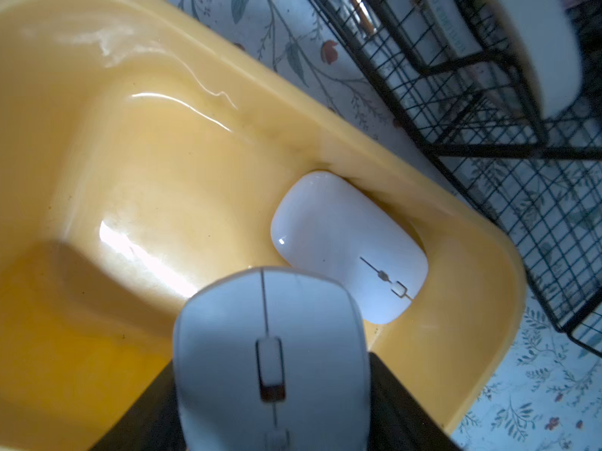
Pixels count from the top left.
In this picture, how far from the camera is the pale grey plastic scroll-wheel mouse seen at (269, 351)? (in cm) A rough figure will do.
Roughly 7 cm
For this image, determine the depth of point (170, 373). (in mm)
Roughly 76 mm
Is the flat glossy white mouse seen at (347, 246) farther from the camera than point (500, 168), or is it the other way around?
Point (500, 168)
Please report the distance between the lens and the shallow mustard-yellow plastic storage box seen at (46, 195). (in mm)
Roughly 117 mm
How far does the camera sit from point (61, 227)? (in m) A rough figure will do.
Roughly 0.13 m
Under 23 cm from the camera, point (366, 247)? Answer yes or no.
Yes
